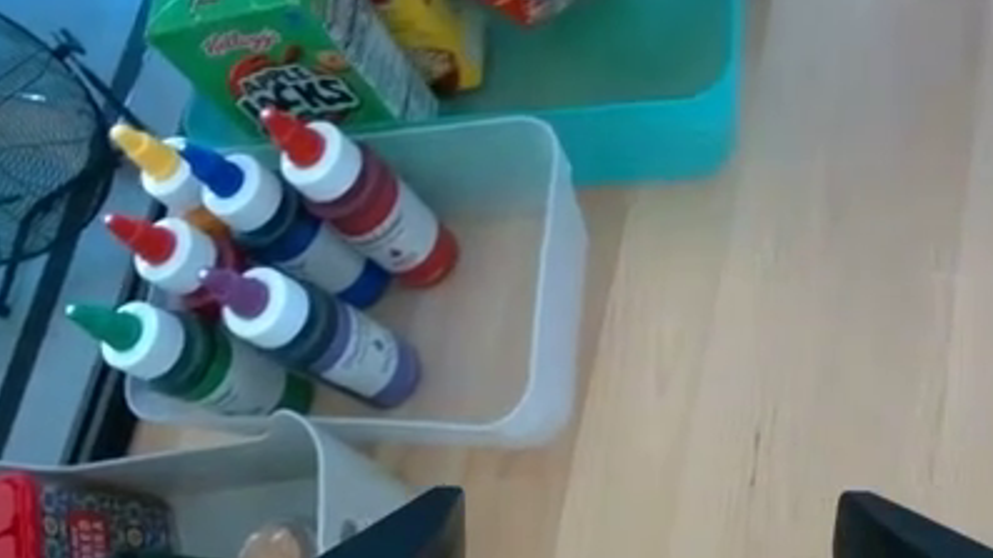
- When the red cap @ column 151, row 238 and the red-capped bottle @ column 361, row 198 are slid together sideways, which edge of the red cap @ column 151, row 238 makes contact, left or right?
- right
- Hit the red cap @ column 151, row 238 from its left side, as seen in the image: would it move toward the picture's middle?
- yes
